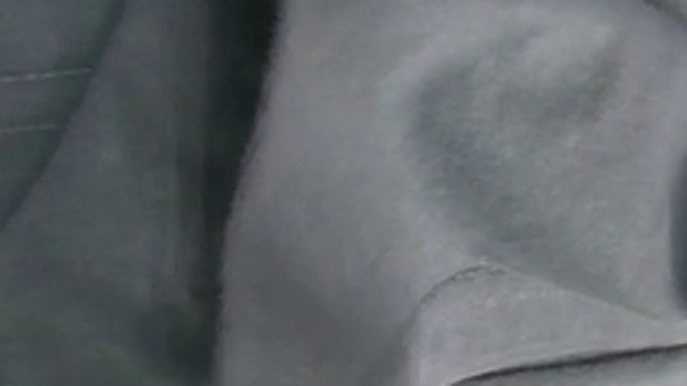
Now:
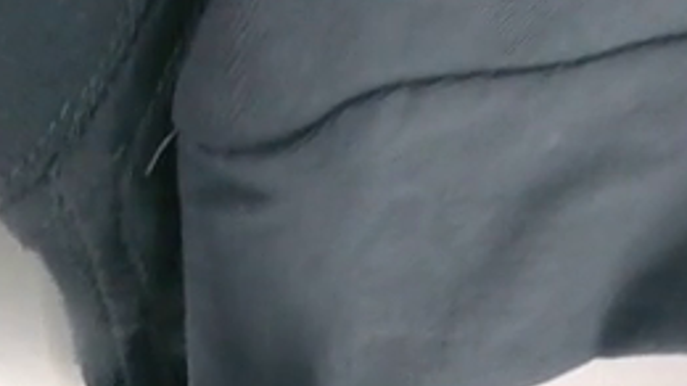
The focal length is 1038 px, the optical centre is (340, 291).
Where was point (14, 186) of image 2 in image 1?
out of view
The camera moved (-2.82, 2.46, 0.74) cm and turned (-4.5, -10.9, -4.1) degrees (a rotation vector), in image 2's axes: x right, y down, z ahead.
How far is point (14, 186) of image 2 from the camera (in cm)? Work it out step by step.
Same point in image 1: out of view, so can't triangulate
Depth by eye: about 11.7 cm
